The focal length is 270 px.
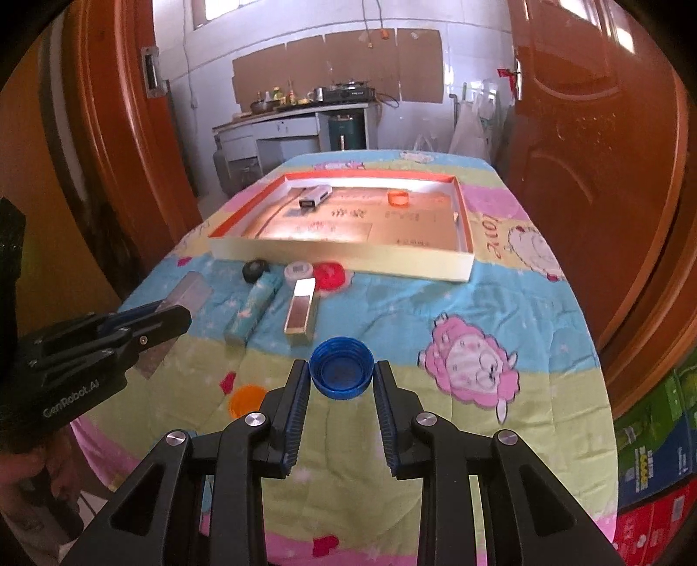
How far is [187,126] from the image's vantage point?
2.080 metres

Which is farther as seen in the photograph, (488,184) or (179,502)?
(488,184)

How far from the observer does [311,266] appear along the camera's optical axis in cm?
26.2

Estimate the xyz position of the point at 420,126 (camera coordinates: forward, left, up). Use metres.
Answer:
(1.718, -0.590, 1.330)

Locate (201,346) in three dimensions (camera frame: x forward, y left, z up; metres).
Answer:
(0.216, 0.129, -0.044)

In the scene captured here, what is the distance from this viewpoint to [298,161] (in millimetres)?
644

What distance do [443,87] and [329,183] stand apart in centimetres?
191.5

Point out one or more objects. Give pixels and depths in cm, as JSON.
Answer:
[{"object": "blue bottle cap", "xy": [341, 368], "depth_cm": 12.8}, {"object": "teal tube", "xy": [255, 307], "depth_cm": 23.3}, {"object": "red cap", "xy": [329, 275], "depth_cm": 24.9}, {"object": "black cap", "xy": [256, 270], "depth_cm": 27.1}, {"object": "white cap", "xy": [299, 271], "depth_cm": 25.8}, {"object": "gold box", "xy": [302, 311], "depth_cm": 21.1}]

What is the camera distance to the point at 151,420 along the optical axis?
0.161 m

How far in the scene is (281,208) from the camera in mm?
392

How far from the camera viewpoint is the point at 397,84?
1555 mm

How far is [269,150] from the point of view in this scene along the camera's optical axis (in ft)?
6.034

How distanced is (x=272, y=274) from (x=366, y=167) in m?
0.389

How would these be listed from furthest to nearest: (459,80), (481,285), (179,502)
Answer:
(459,80)
(481,285)
(179,502)

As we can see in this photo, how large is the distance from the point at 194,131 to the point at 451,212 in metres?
2.998

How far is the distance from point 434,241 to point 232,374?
247 mm

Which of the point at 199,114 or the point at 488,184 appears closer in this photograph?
the point at 488,184

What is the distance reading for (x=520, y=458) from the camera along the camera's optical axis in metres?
0.049
